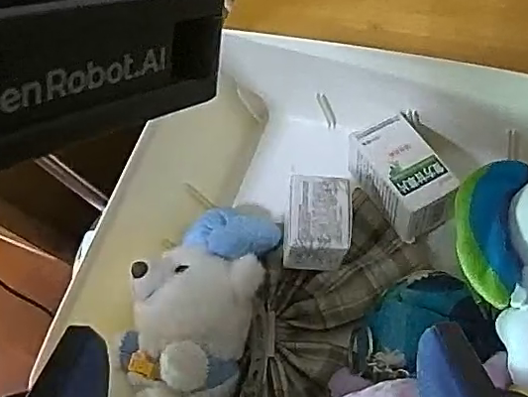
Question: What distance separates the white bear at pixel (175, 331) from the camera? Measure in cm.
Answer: Close to 30.0 cm.

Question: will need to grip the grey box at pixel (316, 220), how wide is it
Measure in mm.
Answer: I'd put it at 33 mm.

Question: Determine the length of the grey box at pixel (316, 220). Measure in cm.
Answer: Maybe 5.0 cm.

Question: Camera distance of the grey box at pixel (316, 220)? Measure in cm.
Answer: That's 30.4 cm.

